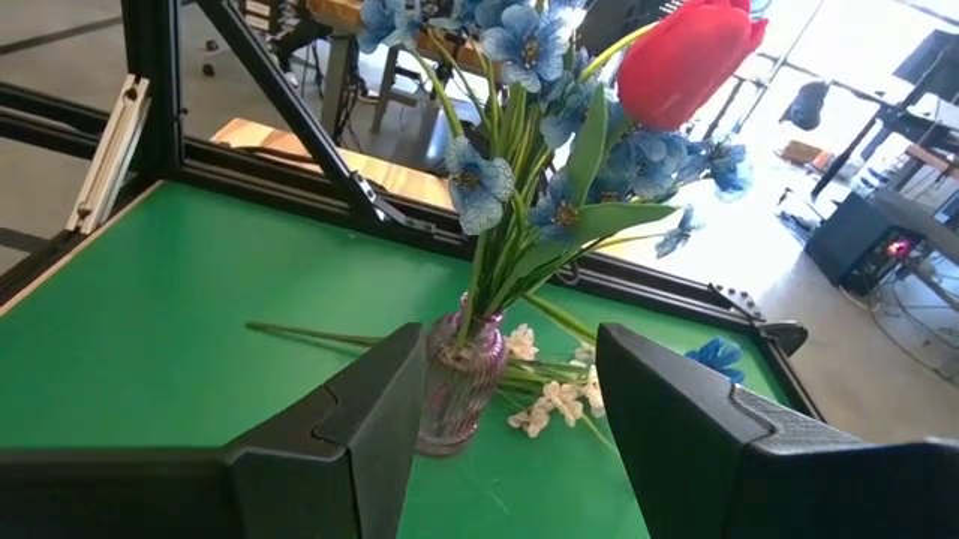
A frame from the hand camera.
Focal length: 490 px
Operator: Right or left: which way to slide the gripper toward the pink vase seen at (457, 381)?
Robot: left
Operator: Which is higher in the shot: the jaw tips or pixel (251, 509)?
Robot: the jaw tips
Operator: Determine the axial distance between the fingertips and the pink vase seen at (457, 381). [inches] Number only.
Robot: 6.7
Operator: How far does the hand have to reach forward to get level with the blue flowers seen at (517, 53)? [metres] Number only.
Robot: 0.113
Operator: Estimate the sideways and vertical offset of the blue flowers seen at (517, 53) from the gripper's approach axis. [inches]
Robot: right by 0.2, up by 2.6
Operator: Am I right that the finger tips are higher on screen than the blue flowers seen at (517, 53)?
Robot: no
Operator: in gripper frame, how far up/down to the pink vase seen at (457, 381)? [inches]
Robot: down by 4.9
